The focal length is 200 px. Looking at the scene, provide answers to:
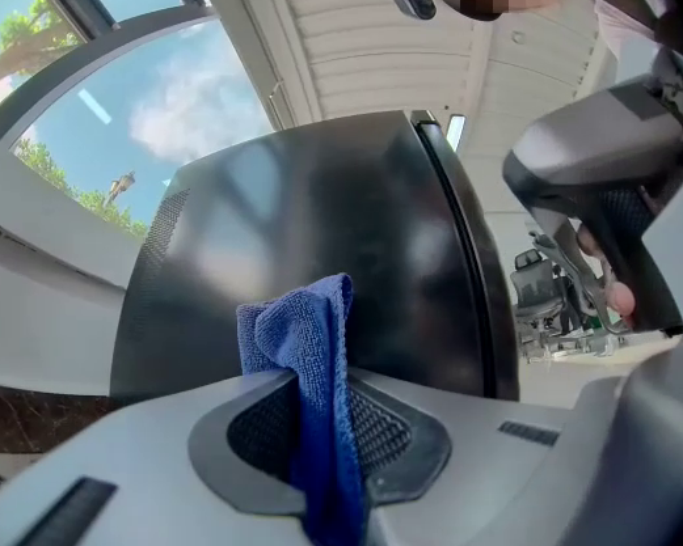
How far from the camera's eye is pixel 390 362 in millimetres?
116

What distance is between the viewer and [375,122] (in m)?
0.195

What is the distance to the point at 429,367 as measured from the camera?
4.38 inches

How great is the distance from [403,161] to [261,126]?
5.766ft

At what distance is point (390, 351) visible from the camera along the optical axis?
0.387 ft

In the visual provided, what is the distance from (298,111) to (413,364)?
2606 mm

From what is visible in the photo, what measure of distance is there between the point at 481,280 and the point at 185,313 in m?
0.239

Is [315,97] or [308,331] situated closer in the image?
[308,331]

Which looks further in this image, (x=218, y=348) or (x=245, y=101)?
(x=245, y=101)

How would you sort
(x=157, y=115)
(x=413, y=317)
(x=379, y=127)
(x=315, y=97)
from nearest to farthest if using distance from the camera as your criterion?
(x=413, y=317)
(x=379, y=127)
(x=157, y=115)
(x=315, y=97)

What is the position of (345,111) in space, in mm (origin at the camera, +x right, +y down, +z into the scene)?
(107, -2079, 2159)

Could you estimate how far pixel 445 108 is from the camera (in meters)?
2.064

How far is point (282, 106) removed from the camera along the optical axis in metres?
1.598

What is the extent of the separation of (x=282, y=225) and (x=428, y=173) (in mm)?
135

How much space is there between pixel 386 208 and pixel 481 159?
398.2 centimetres

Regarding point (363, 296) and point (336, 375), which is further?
point (363, 296)

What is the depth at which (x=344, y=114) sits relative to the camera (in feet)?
7.208

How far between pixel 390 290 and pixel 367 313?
2.1 centimetres

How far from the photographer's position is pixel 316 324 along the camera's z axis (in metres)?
0.096

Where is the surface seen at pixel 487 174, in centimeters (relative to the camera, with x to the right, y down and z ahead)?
(271.6, -177.3, 308.4)

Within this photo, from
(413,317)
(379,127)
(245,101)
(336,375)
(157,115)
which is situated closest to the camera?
(336,375)

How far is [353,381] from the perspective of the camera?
3.58 inches

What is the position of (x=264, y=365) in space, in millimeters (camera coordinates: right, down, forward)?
(-43, 54, 101)
